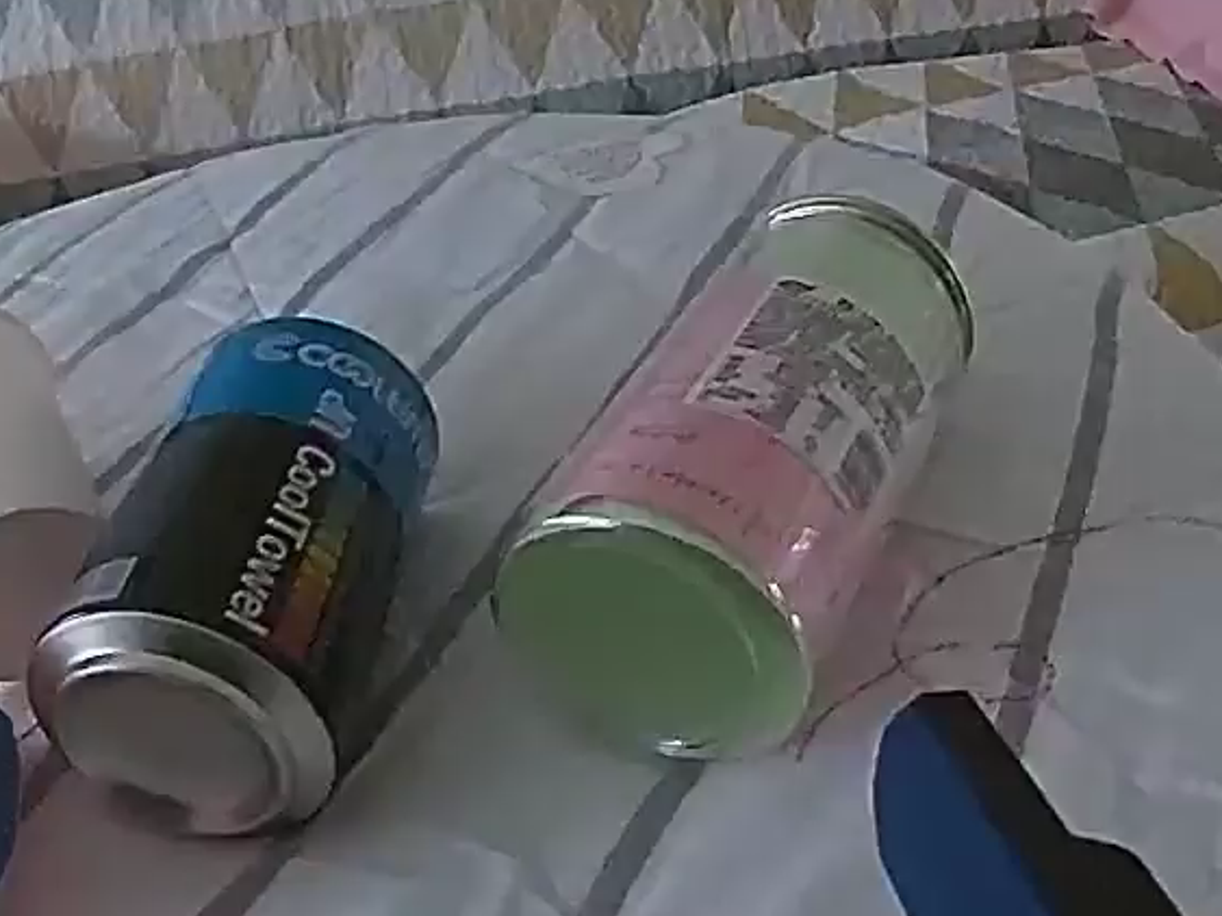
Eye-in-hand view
width of the blue-and-black can? (Unit: inches) Edge to edge, the blue-and-black can spans 2.3 inches.
camera to the blue-and-black can distance pls
(Unit: inches) Measured from the camera, the blue-and-black can is 9.5 inches away.
